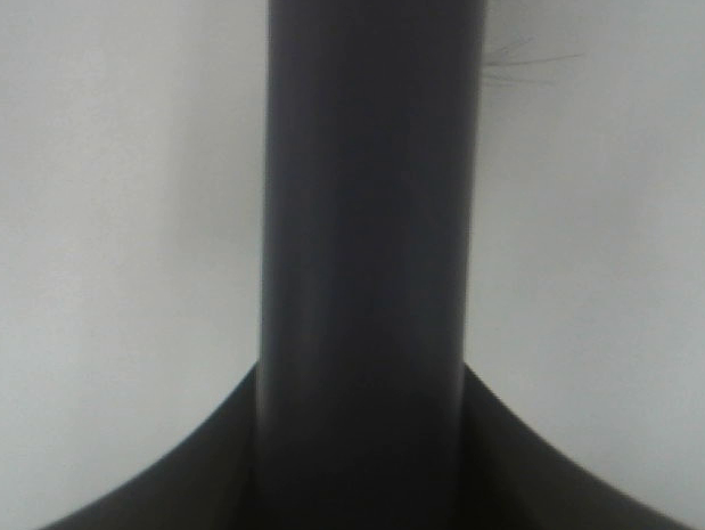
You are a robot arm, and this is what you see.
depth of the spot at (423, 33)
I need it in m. 0.079
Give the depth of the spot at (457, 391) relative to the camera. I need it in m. 0.098
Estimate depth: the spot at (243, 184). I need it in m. 0.197
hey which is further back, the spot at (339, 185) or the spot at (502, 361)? spot at (502, 361)
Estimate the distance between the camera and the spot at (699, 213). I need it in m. 0.229
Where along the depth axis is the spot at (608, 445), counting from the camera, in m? 0.268
